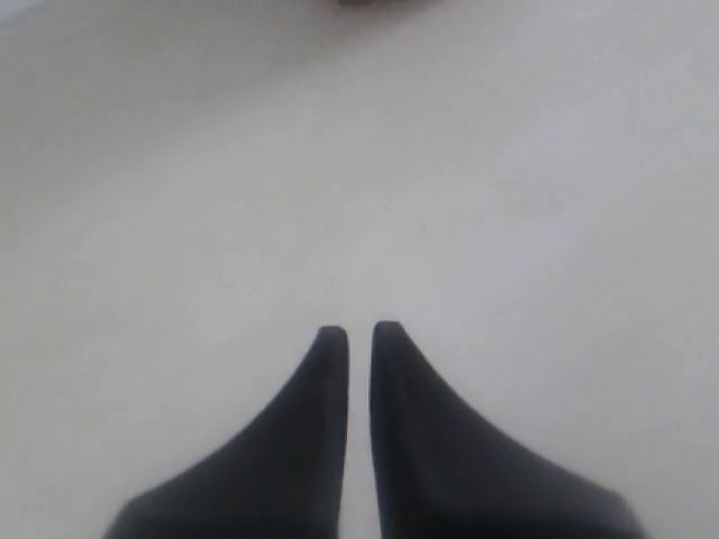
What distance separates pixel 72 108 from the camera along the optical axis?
486 mm

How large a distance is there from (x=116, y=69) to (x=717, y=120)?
19.11 inches

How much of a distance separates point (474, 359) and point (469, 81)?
0.221 metres

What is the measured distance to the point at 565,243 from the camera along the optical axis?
374 mm

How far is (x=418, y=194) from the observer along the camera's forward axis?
15.92 inches

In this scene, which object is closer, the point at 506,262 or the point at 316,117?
the point at 506,262

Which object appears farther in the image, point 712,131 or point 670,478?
point 712,131

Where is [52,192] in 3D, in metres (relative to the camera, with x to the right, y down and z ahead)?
(-0.247, -0.042, 0.452)

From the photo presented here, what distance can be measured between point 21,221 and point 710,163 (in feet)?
1.682

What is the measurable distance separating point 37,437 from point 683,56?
1.738 ft

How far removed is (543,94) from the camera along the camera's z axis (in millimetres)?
424

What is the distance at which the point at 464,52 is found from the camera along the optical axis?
45.1cm

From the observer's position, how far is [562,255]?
0.371m

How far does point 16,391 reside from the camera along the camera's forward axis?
38.3 cm

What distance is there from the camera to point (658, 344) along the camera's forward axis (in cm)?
33.9

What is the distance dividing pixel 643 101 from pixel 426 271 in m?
0.205

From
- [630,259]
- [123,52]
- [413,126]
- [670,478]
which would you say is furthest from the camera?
[123,52]

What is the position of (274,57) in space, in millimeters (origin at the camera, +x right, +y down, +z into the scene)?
(-71, -161, 477)

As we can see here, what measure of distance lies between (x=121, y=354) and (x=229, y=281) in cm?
8.7

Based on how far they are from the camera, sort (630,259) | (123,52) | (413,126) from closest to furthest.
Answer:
(630,259), (413,126), (123,52)

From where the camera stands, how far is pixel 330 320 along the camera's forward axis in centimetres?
37.3

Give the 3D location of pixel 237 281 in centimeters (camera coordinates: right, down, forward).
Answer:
(-8.6, 2.6, 39.5)
